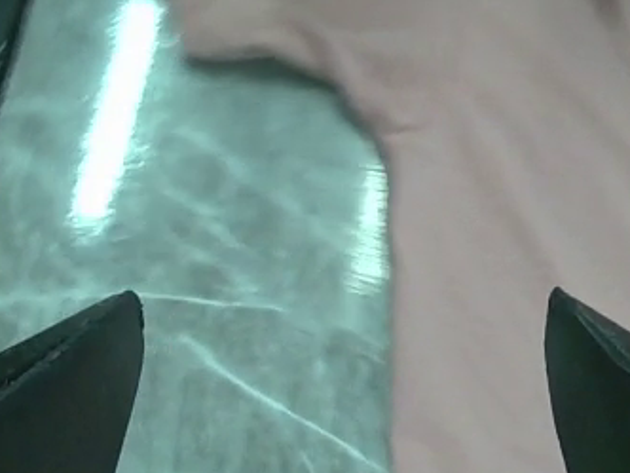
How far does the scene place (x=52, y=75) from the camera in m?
0.36

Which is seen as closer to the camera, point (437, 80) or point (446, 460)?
point (446, 460)

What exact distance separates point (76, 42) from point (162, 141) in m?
0.06

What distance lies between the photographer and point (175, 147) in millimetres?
358

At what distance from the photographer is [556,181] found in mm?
373

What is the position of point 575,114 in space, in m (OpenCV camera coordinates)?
(0.137, -0.064, 0.381)

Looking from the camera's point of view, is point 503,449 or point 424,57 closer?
point 503,449

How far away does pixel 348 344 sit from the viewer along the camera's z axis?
350 mm

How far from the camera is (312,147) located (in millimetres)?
365

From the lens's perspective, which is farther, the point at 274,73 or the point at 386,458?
the point at 274,73

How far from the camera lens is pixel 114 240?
0.35m

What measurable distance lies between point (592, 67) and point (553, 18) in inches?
1.34

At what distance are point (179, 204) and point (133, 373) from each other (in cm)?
21.2

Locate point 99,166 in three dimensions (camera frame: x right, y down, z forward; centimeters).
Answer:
(-10.0, -3.3, 35.4)

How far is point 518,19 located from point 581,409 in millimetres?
310

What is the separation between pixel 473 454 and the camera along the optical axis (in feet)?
1.14

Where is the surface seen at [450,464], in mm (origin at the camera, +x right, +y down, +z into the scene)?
(63, 106, 345)

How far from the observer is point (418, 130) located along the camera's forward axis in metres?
0.37

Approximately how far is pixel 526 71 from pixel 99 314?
1.007 feet

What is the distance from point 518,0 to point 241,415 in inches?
10.01

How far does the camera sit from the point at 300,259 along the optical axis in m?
0.35
